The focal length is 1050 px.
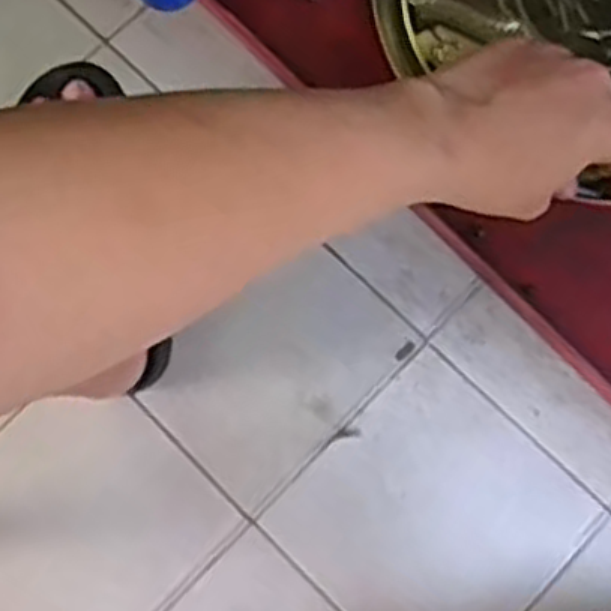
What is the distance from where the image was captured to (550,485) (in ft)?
2.747

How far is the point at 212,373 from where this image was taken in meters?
0.878

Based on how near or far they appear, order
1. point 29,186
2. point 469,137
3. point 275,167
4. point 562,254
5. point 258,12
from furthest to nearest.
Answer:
1. point 258,12
2. point 562,254
3. point 469,137
4. point 275,167
5. point 29,186

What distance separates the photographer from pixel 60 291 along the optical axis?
259mm

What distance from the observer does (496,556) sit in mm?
824

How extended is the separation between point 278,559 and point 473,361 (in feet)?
0.724

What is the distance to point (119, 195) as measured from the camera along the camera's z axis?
267 millimetres

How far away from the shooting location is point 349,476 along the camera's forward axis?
84.7 cm

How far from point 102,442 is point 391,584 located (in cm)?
25.7

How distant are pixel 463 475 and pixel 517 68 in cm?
45.7

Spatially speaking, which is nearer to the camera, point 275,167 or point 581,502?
point 275,167

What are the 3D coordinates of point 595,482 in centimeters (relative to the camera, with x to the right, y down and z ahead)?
(23.0, 14.1, 83.4)

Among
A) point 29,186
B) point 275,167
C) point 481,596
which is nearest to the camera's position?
point 29,186

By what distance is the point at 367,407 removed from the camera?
2.824 feet

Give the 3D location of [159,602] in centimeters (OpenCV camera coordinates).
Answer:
(-11.1, 22.8, 84.0)

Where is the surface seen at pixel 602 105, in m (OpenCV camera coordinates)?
(0.132, -0.088, 0.456)

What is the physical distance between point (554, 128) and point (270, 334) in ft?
1.527

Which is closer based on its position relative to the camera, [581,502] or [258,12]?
[258,12]

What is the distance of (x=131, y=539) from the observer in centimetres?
85.8

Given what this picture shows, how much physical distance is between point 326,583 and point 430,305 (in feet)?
0.769

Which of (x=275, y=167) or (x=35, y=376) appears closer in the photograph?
(x=35, y=376)

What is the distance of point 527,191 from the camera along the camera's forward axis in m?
0.459

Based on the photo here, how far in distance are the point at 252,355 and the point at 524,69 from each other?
0.470m
